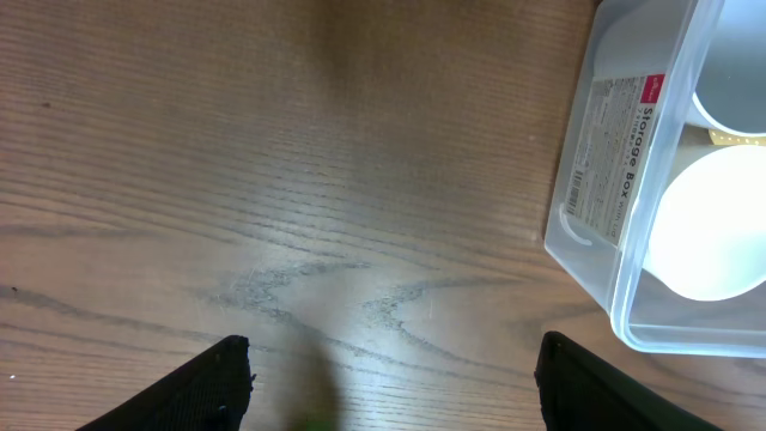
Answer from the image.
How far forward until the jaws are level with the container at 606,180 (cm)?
11.5 cm from the fingertips.
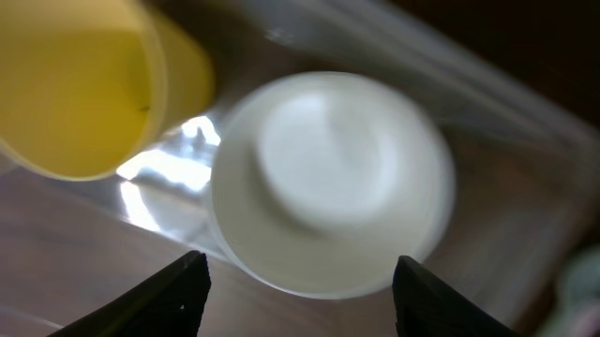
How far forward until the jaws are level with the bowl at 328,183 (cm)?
12.0 cm from the fingertips.
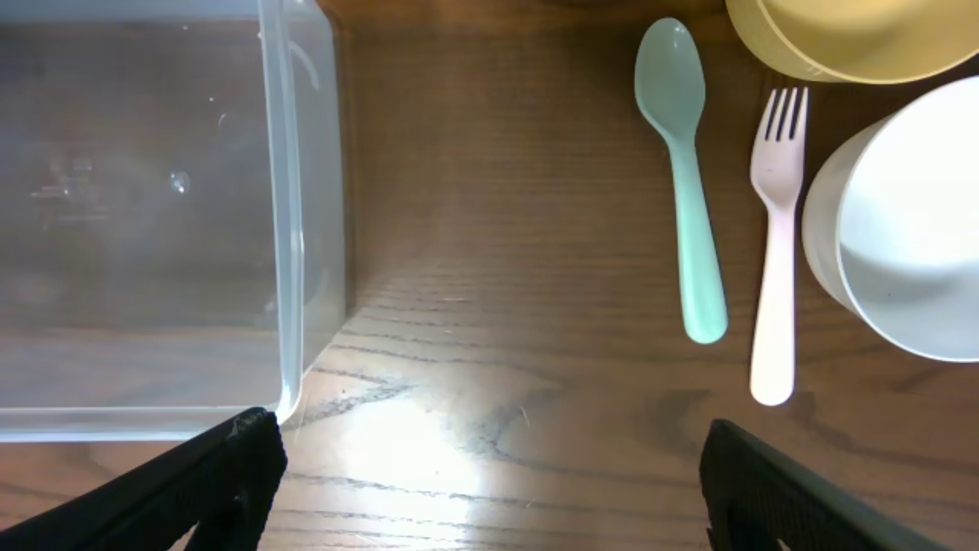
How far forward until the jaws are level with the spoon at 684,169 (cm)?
17.4 cm from the fingertips.
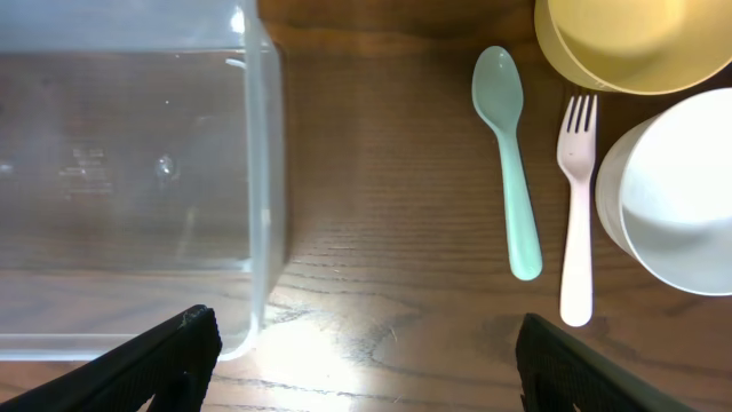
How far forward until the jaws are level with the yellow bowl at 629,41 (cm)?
20.0 cm from the fingertips.
